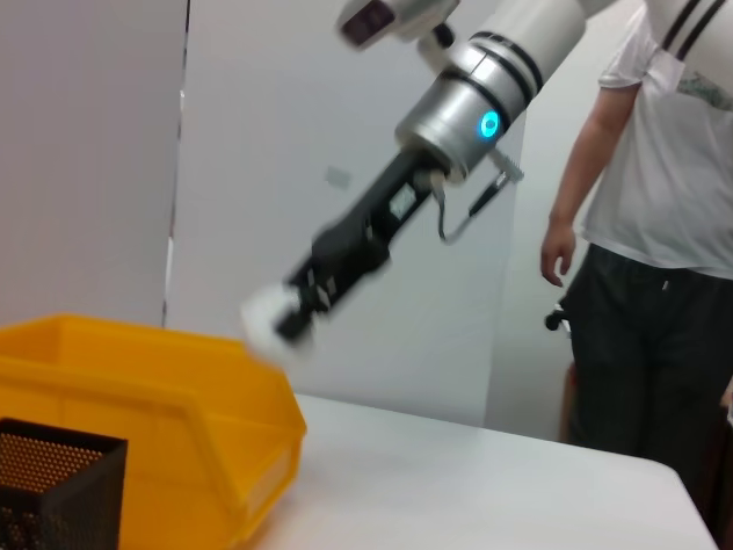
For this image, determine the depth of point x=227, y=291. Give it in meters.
~0.839 m

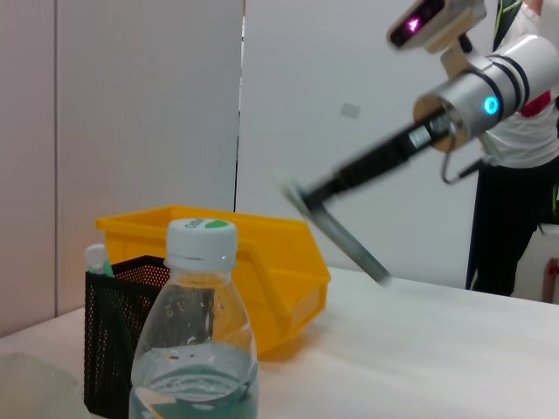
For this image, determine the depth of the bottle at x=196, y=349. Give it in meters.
~0.223 m

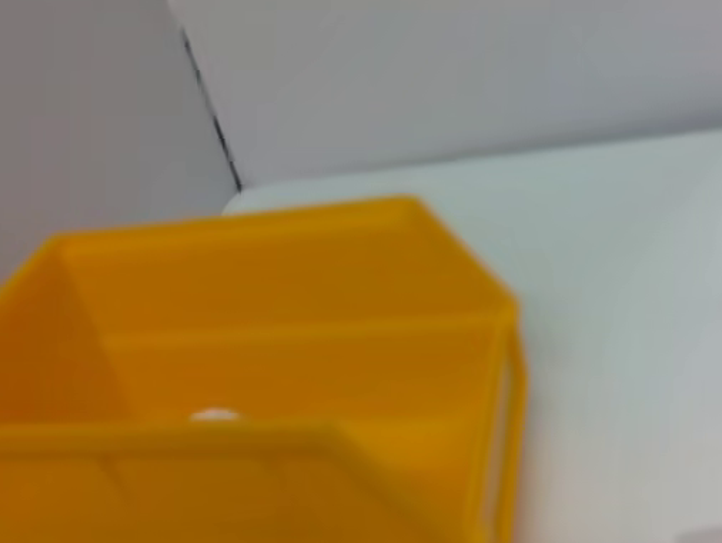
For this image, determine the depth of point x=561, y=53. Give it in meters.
~0.608 m

